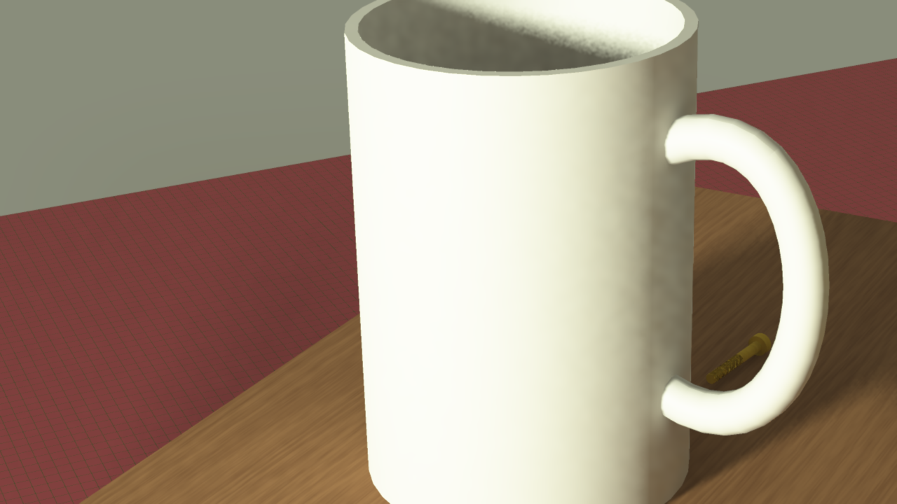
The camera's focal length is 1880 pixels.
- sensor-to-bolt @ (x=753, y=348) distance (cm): 51
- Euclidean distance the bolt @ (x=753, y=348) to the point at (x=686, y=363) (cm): 7
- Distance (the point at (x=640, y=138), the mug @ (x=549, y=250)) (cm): 3
